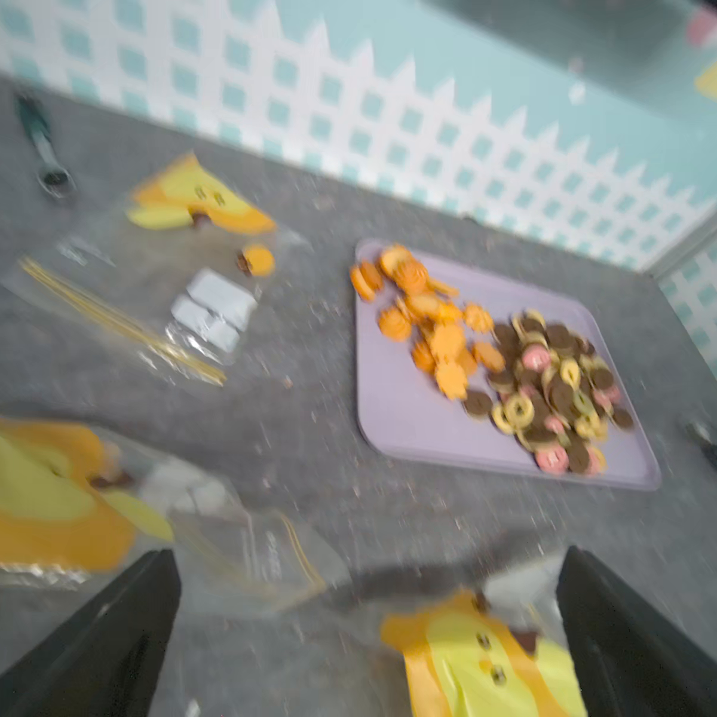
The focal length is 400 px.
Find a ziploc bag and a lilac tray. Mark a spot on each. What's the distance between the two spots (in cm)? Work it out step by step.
Ziploc bag: at (164, 275), depth ~ 39.0 cm
Lilac tray: at (414, 424), depth ~ 39.9 cm
Difference across the image ~ 28.2 cm
Depth difference = 39.9 - 39.0 = 0.9 cm
Total distance = sqrt(difference across the image**2 + depth difference**2) = sqrt(28.2**2 + 0.9**2) = 28.2 cm
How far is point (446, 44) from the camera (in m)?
0.508
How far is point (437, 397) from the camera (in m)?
0.429
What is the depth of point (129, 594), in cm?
8.0
